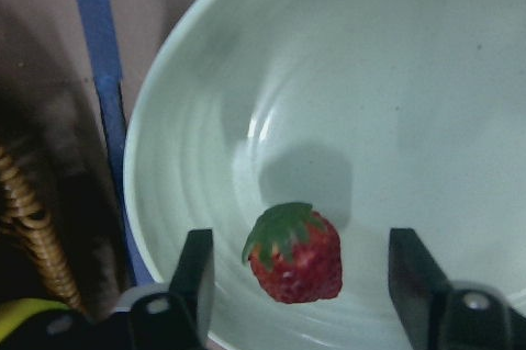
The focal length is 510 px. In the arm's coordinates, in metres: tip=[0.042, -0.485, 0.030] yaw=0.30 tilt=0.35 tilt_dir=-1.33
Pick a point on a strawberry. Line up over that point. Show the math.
Strawberry: pixel (292, 245)
Where the gripper would land: (302, 223)
Gap right in the picture ~ -0.004 m
Gap up in the picture ~ -0.005 m
Picture right, in the arm's axes = (cos(yaw), sin(yaw)) = (cos(0.30), sin(0.30)) = (0.955, 0.296)
Picture up, in the arm's axes = (-sin(yaw), cos(yaw)) = (-0.296, 0.955)
Move = gap right * picture right + gap up * picture up = -0.004 * (0.955, 0.296) + (-0.005) * (-0.296, 0.955) = (-0.002, -0.006) m
New position = tip + move = (0.042, -0.485) + (-0.002, -0.006) = (0.040, -0.491) m
Distance to move = sqrt((-0.002)**2 + (-0.006)**2) = 0.006 m
Lined up already (within 0.02 m)? 0.006 < 0.02, so yes
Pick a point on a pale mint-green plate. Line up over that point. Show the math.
Pale mint-green plate: pixel (394, 66)
Where the gripper would land: (302, 223)
Gap right in the picture ~ 0.026 m
Gap up in the picture ~ 0.051 m
Picture right, in the arm's axes = (cos(yaw), sin(yaw)) = (cos(0.30), sin(0.30)) = (0.955, 0.296)
Picture up, in the arm's axes = (-sin(yaw), cos(yaw)) = (-0.296, 0.955)
Move = gap right * picture right + gap up * picture up = 0.026 * (0.955, 0.296) + 0.051 * (-0.296, 0.955) = (0.010, 0.056) m
New position = tip + move = (0.042, -0.485) + (0.010, 0.056) = (0.052, -0.429) m
Distance to move = sqrt(0.010**2 + 0.056**2) = 0.057 m
Lined up already (within 0.02 m)? 0.057 >= 0.02, so no
